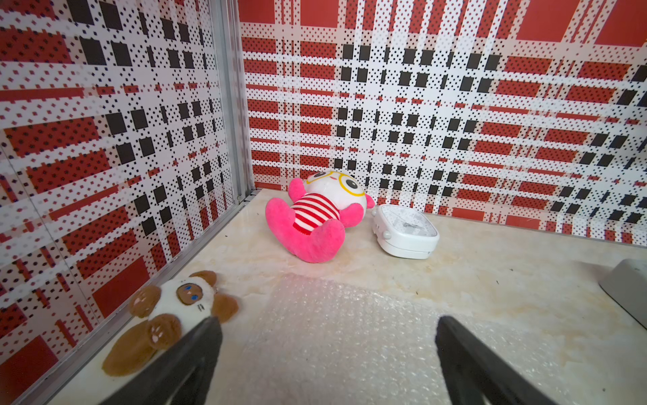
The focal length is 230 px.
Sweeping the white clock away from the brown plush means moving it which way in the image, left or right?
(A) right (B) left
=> A
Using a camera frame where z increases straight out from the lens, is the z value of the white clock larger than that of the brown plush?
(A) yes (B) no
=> A
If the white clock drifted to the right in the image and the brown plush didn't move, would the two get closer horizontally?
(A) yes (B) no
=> B
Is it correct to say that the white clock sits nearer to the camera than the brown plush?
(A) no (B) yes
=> A
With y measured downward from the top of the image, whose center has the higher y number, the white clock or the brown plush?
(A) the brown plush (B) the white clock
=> A
